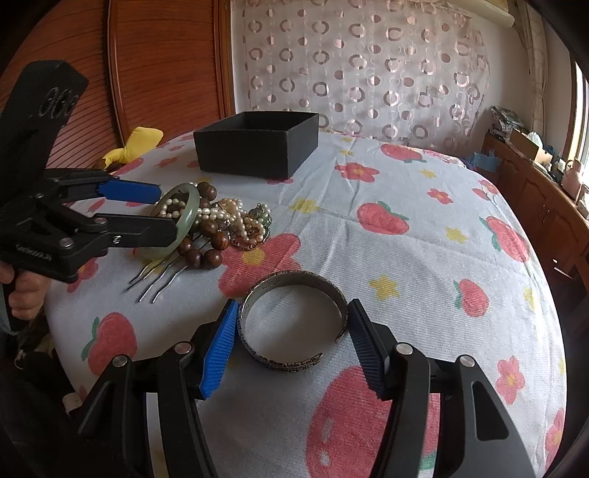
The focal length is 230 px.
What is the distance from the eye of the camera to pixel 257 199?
0.21 metres

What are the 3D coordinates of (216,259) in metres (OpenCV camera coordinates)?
(-0.052, 0.008, 0.147)

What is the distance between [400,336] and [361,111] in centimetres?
210.9

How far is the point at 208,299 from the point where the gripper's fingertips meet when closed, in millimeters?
55

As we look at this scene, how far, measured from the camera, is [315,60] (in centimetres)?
148.9

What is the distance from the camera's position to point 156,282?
0.465 feet

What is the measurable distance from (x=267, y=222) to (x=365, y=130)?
206.3 cm

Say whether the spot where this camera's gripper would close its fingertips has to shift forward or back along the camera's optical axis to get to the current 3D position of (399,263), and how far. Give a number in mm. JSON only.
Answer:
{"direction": "forward", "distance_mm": 24}

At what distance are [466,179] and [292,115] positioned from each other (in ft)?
0.96

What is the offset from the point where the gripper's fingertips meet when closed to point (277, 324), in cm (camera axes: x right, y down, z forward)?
(-1.0, 0.6, -0.8)

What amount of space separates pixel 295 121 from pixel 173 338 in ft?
1.03

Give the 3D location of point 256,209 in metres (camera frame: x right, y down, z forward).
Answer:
(-0.031, -0.033, 0.187)

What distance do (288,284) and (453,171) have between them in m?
0.34

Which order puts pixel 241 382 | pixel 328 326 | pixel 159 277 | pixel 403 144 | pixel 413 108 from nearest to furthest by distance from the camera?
pixel 241 382 → pixel 328 326 → pixel 159 277 → pixel 413 108 → pixel 403 144

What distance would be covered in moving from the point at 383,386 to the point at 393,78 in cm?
214.3

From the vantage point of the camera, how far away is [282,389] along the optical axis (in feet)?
0.31

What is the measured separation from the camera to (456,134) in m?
1.43

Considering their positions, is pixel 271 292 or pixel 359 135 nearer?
pixel 271 292

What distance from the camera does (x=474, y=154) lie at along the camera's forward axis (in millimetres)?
1185

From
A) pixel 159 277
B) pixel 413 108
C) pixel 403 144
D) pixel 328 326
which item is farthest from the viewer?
pixel 403 144

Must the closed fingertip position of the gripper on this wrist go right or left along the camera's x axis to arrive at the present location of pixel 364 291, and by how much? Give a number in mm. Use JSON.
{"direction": "right", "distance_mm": 44}

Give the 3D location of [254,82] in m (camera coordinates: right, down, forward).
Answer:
(-0.387, -1.639, 1.782)

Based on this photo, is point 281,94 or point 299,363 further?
point 281,94

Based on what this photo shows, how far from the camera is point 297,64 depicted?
155.4 cm

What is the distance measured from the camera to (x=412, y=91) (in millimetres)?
1392

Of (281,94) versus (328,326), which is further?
(281,94)

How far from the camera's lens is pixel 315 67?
153.4cm
